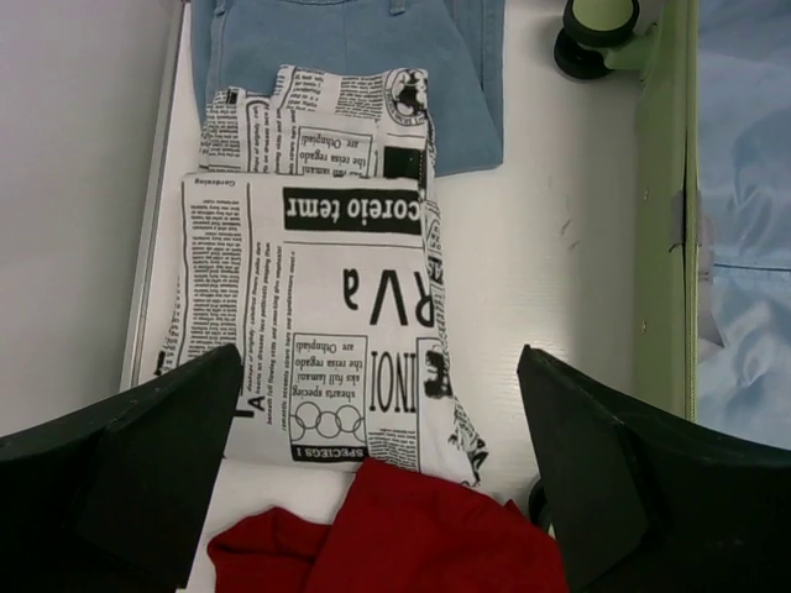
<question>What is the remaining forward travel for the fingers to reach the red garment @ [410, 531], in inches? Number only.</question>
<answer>0.4</answer>
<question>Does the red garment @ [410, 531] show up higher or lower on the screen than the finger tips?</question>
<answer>lower</answer>
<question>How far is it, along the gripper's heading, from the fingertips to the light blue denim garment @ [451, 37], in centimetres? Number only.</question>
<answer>33.5</answer>
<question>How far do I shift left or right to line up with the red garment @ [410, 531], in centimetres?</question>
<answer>1.4 right</answer>
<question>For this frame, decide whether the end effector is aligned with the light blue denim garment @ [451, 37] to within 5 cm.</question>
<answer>no</answer>
